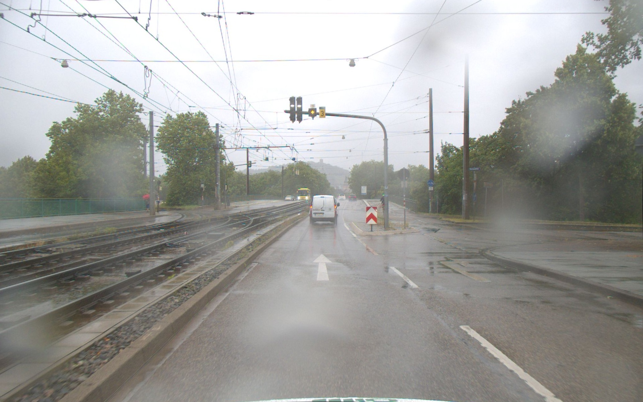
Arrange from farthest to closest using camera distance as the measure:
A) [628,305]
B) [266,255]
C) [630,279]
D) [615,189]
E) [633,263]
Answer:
[615,189] > [266,255] > [633,263] > [630,279] > [628,305]

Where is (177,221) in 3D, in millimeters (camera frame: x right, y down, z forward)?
(-9277, 1434, 33690)

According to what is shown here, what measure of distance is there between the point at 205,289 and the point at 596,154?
3646 cm

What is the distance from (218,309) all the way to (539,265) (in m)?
7.85

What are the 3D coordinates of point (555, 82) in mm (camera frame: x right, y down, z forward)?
(16819, -8099, 39842)

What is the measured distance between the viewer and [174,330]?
5.90m

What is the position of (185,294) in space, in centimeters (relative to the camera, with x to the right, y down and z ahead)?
(-200, 131, 762)

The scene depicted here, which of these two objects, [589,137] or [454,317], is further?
[589,137]

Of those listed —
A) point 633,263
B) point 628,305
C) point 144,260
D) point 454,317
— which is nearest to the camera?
point 454,317

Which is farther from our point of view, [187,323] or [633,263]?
[633,263]

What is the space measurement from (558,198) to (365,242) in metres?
23.6

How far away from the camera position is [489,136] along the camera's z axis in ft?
166

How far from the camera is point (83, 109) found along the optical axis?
67464 millimetres

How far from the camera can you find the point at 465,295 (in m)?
8.67

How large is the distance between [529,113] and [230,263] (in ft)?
128

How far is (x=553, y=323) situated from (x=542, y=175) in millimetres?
38617

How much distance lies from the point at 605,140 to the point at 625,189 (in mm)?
5306

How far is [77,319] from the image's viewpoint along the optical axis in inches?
272

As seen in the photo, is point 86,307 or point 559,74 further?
point 559,74

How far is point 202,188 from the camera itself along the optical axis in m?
75.1

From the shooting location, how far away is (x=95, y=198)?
50.2 meters

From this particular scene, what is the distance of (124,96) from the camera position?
224ft

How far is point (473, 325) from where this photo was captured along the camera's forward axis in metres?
6.86
